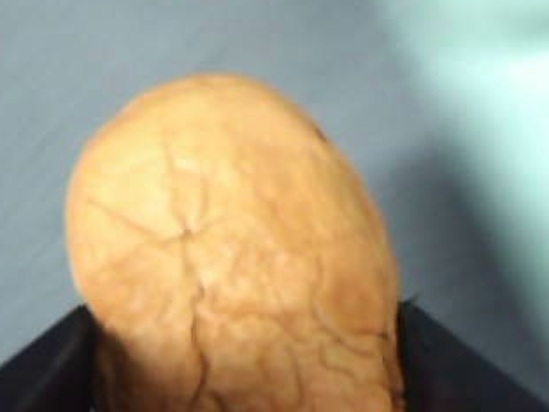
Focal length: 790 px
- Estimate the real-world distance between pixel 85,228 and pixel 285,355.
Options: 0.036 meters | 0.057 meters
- 0.036 meters
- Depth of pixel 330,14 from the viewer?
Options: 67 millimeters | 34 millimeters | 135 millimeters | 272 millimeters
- 272 millimeters
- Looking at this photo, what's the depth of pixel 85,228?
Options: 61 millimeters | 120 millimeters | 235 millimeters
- 120 millimeters
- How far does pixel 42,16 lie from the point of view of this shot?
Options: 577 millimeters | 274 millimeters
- 274 millimeters
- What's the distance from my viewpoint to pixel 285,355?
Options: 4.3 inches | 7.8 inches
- 4.3 inches
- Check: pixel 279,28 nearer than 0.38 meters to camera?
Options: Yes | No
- Yes
